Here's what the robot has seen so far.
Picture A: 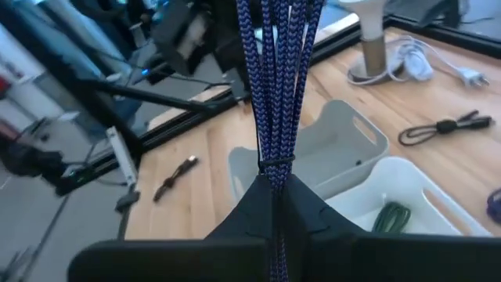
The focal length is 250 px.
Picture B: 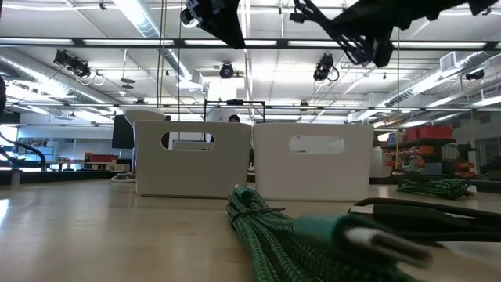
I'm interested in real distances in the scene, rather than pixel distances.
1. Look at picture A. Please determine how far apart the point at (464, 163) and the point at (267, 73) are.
~343 millimeters
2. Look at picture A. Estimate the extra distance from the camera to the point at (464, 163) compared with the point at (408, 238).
~276 millimeters
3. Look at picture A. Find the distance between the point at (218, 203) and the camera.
~440 millimeters
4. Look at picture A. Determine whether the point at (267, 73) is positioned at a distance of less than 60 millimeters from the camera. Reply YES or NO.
NO
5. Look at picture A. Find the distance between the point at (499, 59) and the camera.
~406 millimeters
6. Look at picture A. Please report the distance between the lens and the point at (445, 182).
~306 millimeters
